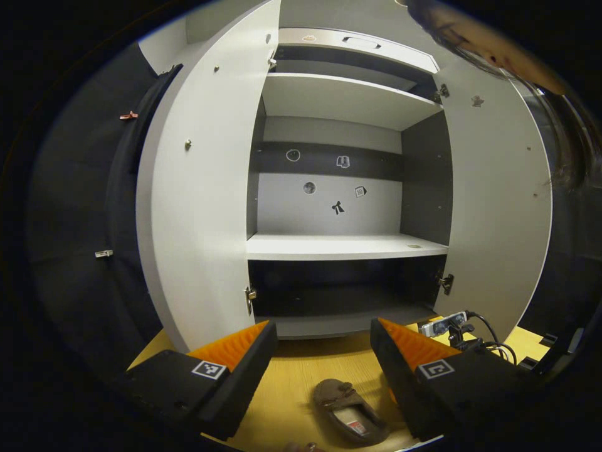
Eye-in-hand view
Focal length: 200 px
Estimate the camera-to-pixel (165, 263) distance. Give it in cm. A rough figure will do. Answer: 11
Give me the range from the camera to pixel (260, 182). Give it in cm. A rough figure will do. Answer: 63
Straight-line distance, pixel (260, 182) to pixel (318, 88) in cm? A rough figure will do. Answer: 38
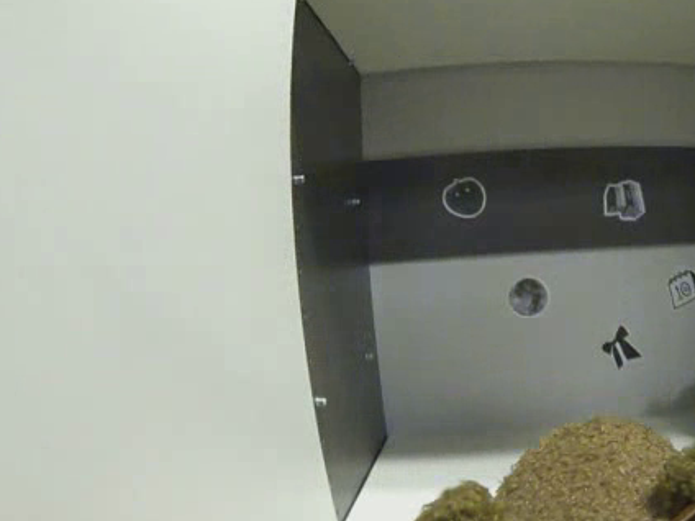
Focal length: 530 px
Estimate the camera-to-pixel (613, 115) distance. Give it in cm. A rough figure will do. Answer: 48
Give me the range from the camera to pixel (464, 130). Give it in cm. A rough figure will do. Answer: 53
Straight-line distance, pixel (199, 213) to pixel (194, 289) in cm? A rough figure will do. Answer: 3
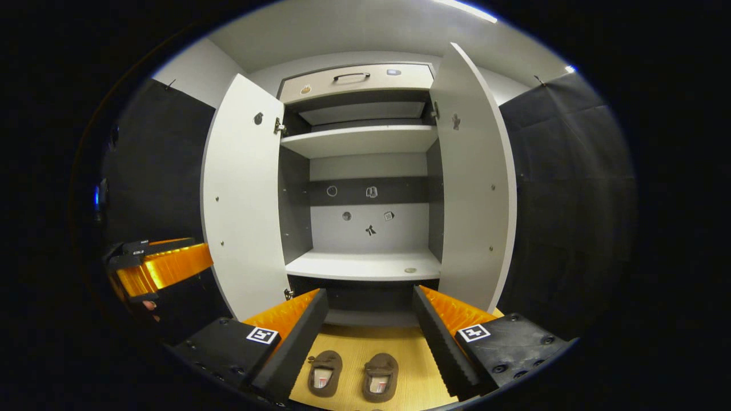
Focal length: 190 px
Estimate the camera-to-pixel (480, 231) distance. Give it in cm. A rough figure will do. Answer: 25
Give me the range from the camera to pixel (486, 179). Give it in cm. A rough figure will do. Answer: 22
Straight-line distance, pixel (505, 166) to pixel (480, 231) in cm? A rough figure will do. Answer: 12
